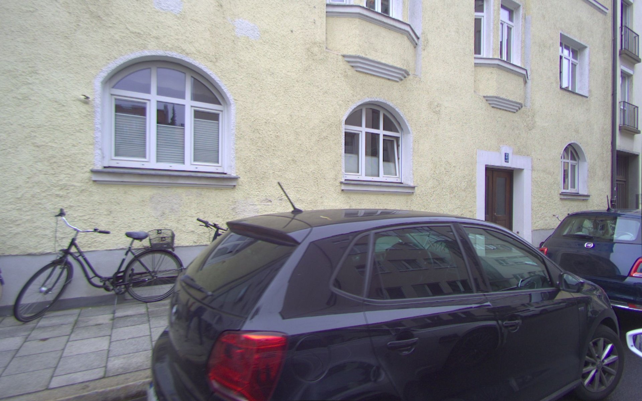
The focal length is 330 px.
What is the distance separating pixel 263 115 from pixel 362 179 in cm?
237

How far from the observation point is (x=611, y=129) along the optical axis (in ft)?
40.2

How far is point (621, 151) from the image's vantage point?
13.4 meters

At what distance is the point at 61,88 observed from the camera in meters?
4.09

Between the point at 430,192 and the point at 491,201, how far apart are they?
2853 millimetres

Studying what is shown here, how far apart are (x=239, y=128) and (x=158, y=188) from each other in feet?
4.89

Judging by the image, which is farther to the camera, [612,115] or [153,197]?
[612,115]

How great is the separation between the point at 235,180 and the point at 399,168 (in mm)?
3740

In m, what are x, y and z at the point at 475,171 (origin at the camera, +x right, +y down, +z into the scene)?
(3.81, -0.76, 8.25)

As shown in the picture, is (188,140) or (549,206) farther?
(549,206)

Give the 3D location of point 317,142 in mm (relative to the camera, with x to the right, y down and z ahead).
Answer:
(-111, -1060, 6011)

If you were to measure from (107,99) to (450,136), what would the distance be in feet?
22.4

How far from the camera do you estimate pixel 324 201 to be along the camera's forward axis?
238 inches

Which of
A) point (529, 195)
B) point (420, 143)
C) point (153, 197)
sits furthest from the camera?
point (529, 195)

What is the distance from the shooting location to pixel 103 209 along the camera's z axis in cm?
433

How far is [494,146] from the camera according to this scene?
8661 mm

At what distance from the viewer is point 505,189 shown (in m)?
9.51

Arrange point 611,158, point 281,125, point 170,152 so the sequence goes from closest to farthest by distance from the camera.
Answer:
point 170,152 < point 281,125 < point 611,158

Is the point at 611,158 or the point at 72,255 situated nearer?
the point at 72,255

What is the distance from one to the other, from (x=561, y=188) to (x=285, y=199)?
10.1 metres

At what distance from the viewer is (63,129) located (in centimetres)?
411

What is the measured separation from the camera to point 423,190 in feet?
24.1

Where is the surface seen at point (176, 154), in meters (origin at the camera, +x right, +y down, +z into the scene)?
(-2.23, -0.70, 4.98)
